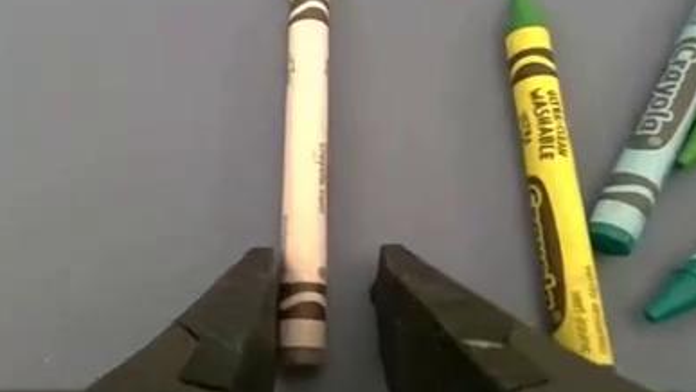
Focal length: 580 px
> How far off is the spot at pixel (263, 267) from whoever took this picture (m)?
The camera is 0.10m from the spot at pixel (263, 267).
> From this vantage point, how far off is the spot at pixel (551, 108) (m)?
About 0.11m from the camera.
> For this image, determine the depth of the spot at pixel (254, 47). (Unit: m)
I'd say 0.12m.
